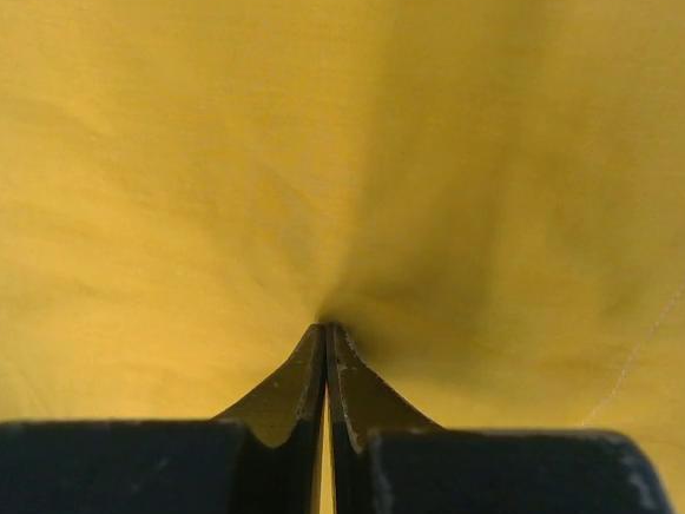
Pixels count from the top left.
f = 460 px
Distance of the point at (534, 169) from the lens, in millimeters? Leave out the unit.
100
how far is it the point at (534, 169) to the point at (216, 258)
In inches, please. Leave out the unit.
3.7
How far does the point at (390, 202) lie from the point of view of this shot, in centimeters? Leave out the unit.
11.5
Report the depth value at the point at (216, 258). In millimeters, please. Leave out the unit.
143
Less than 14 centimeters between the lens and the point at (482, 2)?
Yes
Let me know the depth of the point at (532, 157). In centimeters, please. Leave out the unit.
9.9
